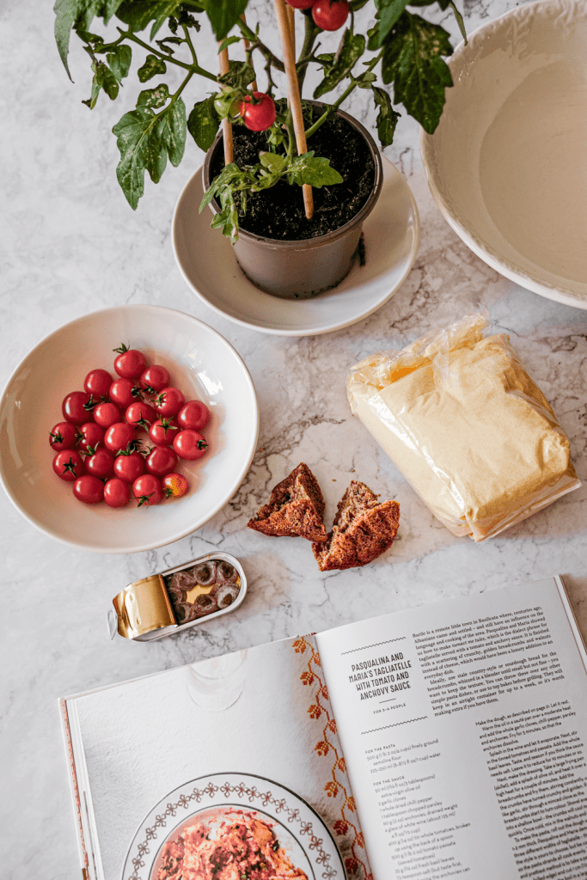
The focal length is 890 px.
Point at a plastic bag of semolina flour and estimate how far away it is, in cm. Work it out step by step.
Location: (465, 428)
Opposite edges: (378, 352), (546, 505)
Span in pixels = sqrt((546 - 378)^2 + (505 - 352)^2) = 227 px
Physical span ≈ 16.6 cm
Distance = focal length * physical span / span in pixels = 890 * 16.6 / 227 = 65.1 cm
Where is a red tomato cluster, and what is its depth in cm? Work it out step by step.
Location: (116, 438)
Opposite edges: (74, 485), (178, 389)
Span in pixels = sqrt((178 - 74)^2 + (485 - 389)^2) = 142 px
Physical span ≈ 10.8 cm
Distance = focal length * physical span / span in pixels = 890 * 10.8 / 142 = 67.7 cm
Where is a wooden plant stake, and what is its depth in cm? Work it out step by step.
Location: (226, 119)
Opposite edges: (223, 49), (229, 163)
Span in pixels = sqrt((229 - 223)^2 + (163 - 49)^2) = 114 px
Physical span ≈ 7.2 cm
Distance = focal length * physical span / span in pixels = 890 * 7.2 / 114 = 56.2 cm
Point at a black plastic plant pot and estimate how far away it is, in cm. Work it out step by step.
Location: (302, 254)
Opposite edges: (255, 284), (382, 168)
Span in pixels = sqrt((382 - 255)^2 + (284 - 168)^2) = 172 px
Physical span ≈ 12.2 cm
Distance = focal length * physical span / span in pixels = 890 * 12.2 / 172 = 63.1 cm
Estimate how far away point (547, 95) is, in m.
0.68
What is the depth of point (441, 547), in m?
0.68
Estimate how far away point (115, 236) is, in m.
0.74
